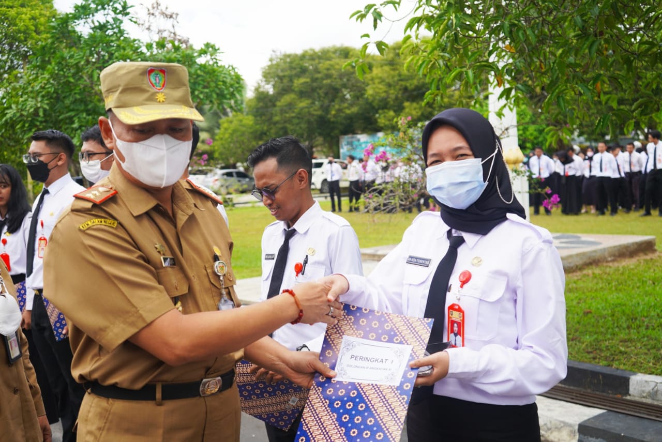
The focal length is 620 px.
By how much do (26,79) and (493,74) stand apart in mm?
6671

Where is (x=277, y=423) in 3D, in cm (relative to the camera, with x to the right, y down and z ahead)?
(-25, 96, 297)

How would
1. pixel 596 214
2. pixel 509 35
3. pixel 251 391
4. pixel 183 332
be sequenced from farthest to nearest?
1. pixel 596 214
2. pixel 509 35
3. pixel 251 391
4. pixel 183 332

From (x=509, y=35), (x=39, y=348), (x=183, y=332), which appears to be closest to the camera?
(x=183, y=332)

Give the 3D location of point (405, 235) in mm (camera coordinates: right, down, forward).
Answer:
(320, 62, 2678)

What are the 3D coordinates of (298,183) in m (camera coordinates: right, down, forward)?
(-0.19, -0.22, 3.61)

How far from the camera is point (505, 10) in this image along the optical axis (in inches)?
180

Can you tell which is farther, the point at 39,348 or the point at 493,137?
the point at 39,348

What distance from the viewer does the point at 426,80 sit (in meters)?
5.37

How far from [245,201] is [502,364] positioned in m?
28.8

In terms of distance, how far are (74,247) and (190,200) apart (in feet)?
1.59

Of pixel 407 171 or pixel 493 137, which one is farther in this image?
pixel 407 171

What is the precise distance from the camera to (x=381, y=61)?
41438 millimetres

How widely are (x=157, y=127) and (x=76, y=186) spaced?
138 inches

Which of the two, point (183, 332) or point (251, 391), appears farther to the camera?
point (251, 391)

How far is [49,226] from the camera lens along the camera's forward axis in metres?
4.96

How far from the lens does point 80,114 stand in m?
8.33

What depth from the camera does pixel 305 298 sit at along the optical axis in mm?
2152

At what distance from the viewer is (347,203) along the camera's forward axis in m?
26.0

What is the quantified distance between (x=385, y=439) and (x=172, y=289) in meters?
0.83

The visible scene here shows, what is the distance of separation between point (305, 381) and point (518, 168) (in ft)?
23.4

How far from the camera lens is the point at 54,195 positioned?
519cm

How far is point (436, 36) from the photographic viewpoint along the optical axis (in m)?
4.82
